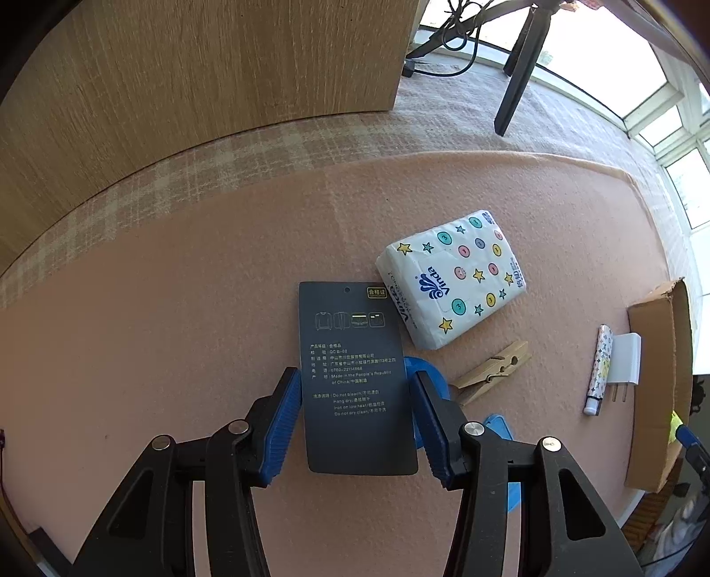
(1) If you stretched a string from the peach felt worktop at [178, 333] straight to the flat dark card tag at [355, 377], how long would it be? Roughly is fine. Tell me briefly.
Solution: The distance is about 10 cm.
(2) Checking: how far is the flat dark card tag at [355, 377] from my camera right now? Roughly is fine. Tell me briefly.
Solution: Depth: 12 cm.
(3) What depth does the camera see the soft tissue pack at [453, 278] at? Roughly is fine. Tell me briefly.
Solution: Approximately 13 cm.
(4) How far off is the peach felt worktop at [178, 333] from whoever took this picture? Roughly is fine. Tell me briefly.
Solution: About 13 cm from the camera.
(5) Depth reading at the wooden clothespin at [493, 373]? Roughly is fine. Tell me briefly.
Solution: Looks like 14 cm.
(6) I'd like the distance from the camera to the point at [392, 378]. Roughly is fine. Tell me briefly.
Solution: 12 cm, roughly.
(7) The point at [400, 404] — depth? Roughly is fine. Tell me briefly.
Solution: About 12 cm.
(8) Find how much deeper the point at [493, 186] is than the point at [194, 248] in this image. Roughly is fine. Tell me briefly.
Solution: Approximately 4 cm.
